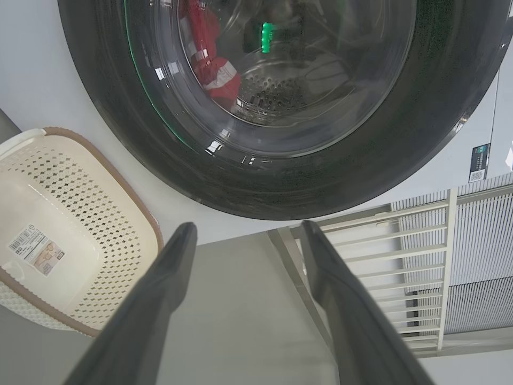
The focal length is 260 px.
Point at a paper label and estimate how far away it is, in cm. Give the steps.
Pixel: (32, 246)
Edge pixels: (18, 234), (55, 265)
Apparent span = √((55 - 18)² + (265 - 234)²) = 48 px
True span ≈ 8.1 cm
Depth = focal length × true span / apparent span = 260 × 8.1 / 48 = 43.9 cm
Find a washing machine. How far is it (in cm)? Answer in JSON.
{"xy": [277, 113], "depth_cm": 44.0}
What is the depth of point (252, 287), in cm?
126.4
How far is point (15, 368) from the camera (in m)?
0.38
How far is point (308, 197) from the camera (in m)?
0.40
